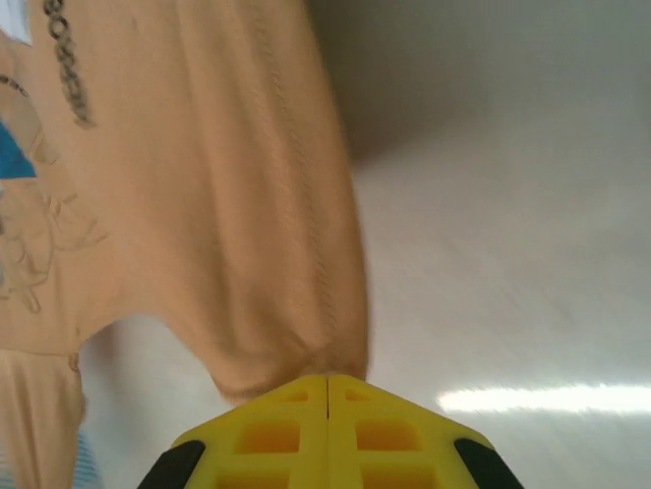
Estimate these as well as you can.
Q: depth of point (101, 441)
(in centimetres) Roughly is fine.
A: roughly 61 centimetres
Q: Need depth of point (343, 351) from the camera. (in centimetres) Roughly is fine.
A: roughly 11 centimetres
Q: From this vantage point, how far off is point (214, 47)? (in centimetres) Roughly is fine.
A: roughly 12 centimetres
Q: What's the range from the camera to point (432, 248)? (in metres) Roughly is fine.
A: roughly 0.16 metres
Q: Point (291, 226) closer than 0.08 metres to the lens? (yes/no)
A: no
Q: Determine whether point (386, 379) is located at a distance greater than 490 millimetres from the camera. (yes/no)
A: no
